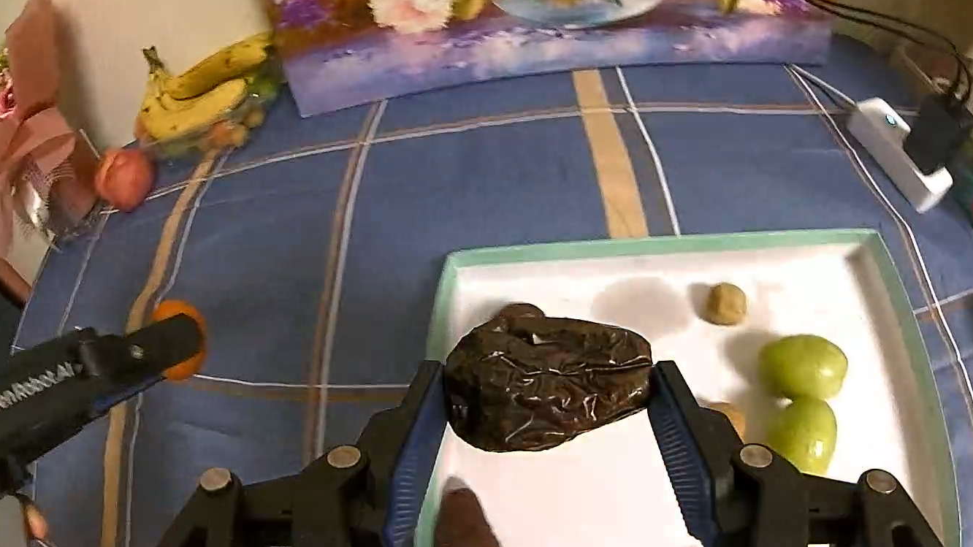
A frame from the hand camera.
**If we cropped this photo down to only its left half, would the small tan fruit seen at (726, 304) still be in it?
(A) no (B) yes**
A

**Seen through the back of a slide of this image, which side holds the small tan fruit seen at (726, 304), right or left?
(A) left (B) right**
A

